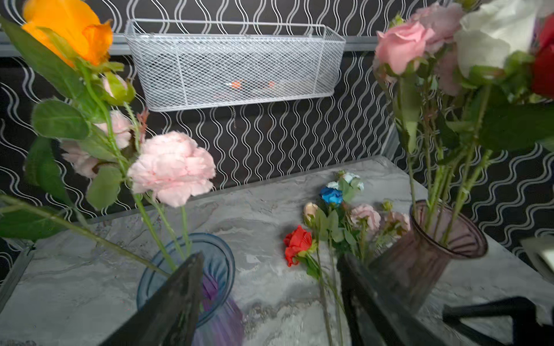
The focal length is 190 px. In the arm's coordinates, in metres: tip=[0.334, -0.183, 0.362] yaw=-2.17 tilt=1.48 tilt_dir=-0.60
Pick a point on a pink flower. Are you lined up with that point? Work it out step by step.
Pink flower: at (174, 167)
Spot straight below the gripper: below the image
Offset right in the image ≈ -0.086 m
Offset up in the image ≈ 0.092 m
Image right, in the arm's axes = (cos(yaw), sin(yaw)) = (cos(-2.17), sin(-2.17)) = (-0.564, -0.826)
Image up, in the arm's axes = (-sin(yaw), cos(yaw)) = (0.826, -0.564)
Move = offset right × image right + offset up × image up = -0.086 × (-0.564, -0.826) + 0.092 × (0.826, -0.564) = (0.124, 0.019) m
Goal = tip + move = (0.334, -0.183) + (0.124, 0.019) = (0.458, -0.164) m
Length of the move = √(0.124² + 0.019²) = 0.125 m
Lined up (within 0.02 m)? 0.125 ≥ 0.02, so no
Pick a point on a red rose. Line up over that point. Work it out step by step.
Red rose: at (297, 240)
Spot straight below the gripper: below the image
Offset right in the image ≈ 0.076 m
Offset up in the image ≈ 0.234 m
Image right, in the arm's axes = (cos(yaw), sin(yaw)) = (cos(-2.17), sin(-2.17)) = (-0.564, -0.826)
Image up, in the arm's axes = (-sin(yaw), cos(yaw)) = (0.826, -0.564)
Move = offset right × image right + offset up × image up = 0.076 × (-0.564, -0.826) + 0.234 × (0.826, -0.564) = (0.150, -0.195) m
Goal = tip + move = (0.334, -0.183) + (0.150, -0.195) = (0.484, -0.378) m
Length of the move = √(0.150² + (-0.195)²) = 0.246 m
Lined up before the move (within 0.02 m)? 0.246 ≥ 0.02, so no
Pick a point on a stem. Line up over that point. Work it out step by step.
Stem: at (60, 220)
Spot straight below the gripper: below the image
Offset right in the image ≈ -0.172 m
Offset up in the image ≈ 0.060 m
Image right, in the arm's axes = (cos(yaw), sin(yaw)) = (cos(-2.17), sin(-2.17)) = (-0.564, -0.826)
Image up, in the arm's axes = (-sin(yaw), cos(yaw)) = (0.826, -0.564)
Move = offset right × image right + offset up × image up = -0.172 × (-0.564, -0.826) + 0.060 × (0.826, -0.564) = (0.147, 0.108) m
Goal = tip + move = (0.334, -0.183) + (0.147, 0.108) = (0.481, -0.075) m
Length of the move = √(0.147² + 0.108²) = 0.182 m
Lined up before the move (within 0.02 m)? 0.182 ≥ 0.02, so no
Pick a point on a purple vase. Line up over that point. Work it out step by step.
Purple vase: at (408, 268)
Spot straight below the gripper: below the image
Offset right in the image ≈ 0.245 m
Offset up in the image ≈ 0.133 m
Image right, in the arm's axes = (cos(yaw), sin(yaw)) = (cos(-2.17), sin(-2.17)) = (-0.564, -0.826)
Image up, in the arm's axes = (-sin(yaw), cos(yaw)) = (0.826, -0.564)
Move = offset right × image right + offset up × image up = 0.245 × (-0.564, -0.826) + 0.133 × (0.826, -0.564) = (-0.028, -0.277) m
Goal = tip + move = (0.334, -0.183) + (-0.028, -0.277) = (0.306, -0.460) m
Length of the move = √((-0.028)² + (-0.277)²) = 0.278 m
Lined up before the move (within 0.02 m)? 0.278 ≥ 0.02, so no
